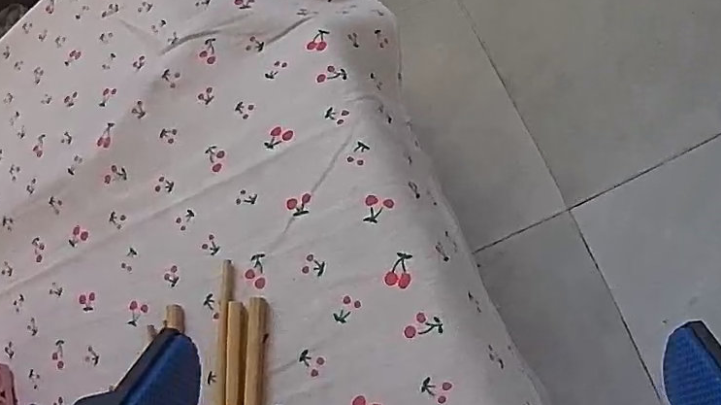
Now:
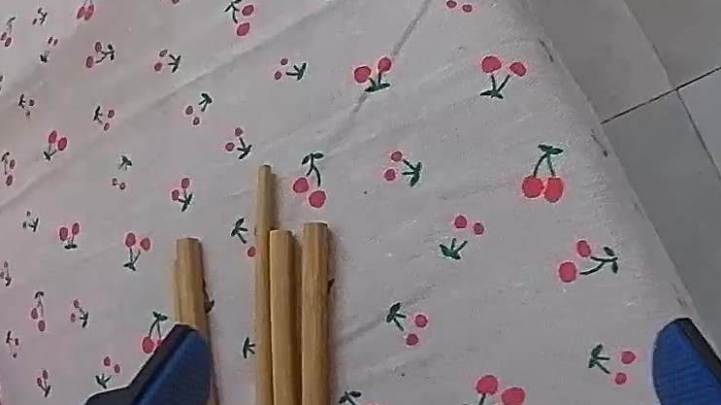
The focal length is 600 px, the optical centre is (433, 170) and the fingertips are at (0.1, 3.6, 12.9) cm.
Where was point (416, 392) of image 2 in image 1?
out of view
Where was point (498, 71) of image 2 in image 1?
[375, 205]
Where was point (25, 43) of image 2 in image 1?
[54, 157]
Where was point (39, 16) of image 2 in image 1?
[66, 138]
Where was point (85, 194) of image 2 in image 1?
[101, 273]
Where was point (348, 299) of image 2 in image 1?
[276, 346]
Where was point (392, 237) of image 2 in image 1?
[305, 308]
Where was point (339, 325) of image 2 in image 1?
[269, 363]
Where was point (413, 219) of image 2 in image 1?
[319, 298]
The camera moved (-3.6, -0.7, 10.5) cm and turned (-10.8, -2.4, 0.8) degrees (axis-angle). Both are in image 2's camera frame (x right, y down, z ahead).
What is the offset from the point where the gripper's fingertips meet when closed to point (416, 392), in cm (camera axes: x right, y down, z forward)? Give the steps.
In image 1: out of view, so can't triangulate
Estimated depth ≈ 16.9 cm
Right of the camera ≈ -0.5 cm
Down from the camera ≈ 6.6 cm
Offset = (right, down, depth) − fingertips = (-0.5, 6.6, 16.9) − (0.1, 3.6, 12.9) = (-0.6, 3.0, 4.0) cm
Between the fingers? no
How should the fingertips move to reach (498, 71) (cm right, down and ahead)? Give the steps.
In image 1: (375, 205)
Lens distortion: small
Without the rotation = (375, 205) rotated by (10.8, 2.4, -0.8) degrees = (400, 92)
Disparity in x = 400 − 498 = -98 px
Pixels from centre = 400 − 433 = -33 px
Depth = (focal length × move right − pixels from centre × move ahead) ÷ disparity = (600 × (-3.6) − (-33) × 10.5) ÷ (-98) = (-2160 − (-346.5)) ÷ (-98) = -1813.5 ÷ (-98) = 18.5 cm
Right of the camera = (x − centre x) × depth ÷ focal length = (498 − 433) × 18.5 ÷ 600 = 2.0 cm
Down from the camera = (y − centre y) × depth ÷ focal length = (71 − 170) × 18.5 ÷ 600 = -3.1 cm
Offset = (right, down, depth) − fingertips = (2.0, -3.1, 18.5) − (0.1, 3.6, 12.9) = (1.9, -6.7, 5.6) cm
Between the fingers? no
